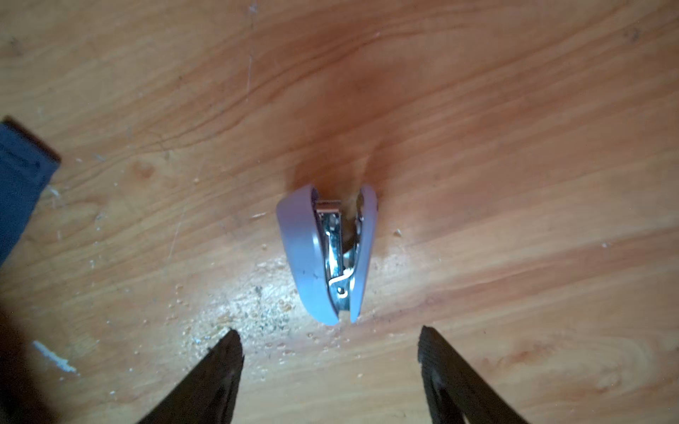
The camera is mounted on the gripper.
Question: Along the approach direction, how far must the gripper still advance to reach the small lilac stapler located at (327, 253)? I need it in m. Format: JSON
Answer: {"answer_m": 0.017}

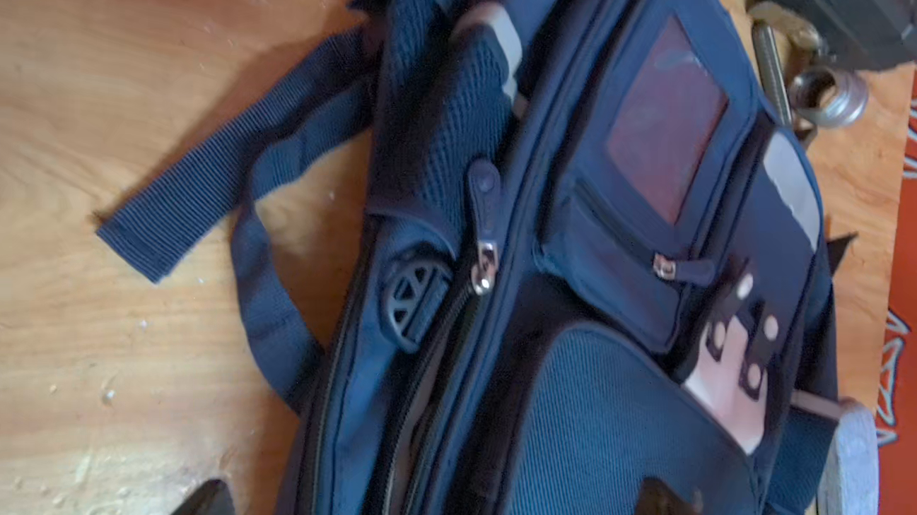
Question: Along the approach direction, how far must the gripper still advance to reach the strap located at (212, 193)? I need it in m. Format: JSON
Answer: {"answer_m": 0.104}

